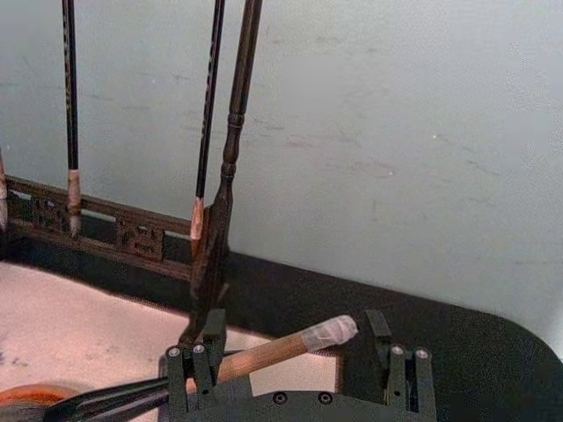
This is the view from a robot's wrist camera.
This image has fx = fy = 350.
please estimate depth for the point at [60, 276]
0.372 metres
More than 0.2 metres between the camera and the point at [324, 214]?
yep
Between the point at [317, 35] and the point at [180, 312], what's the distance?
0.332 metres
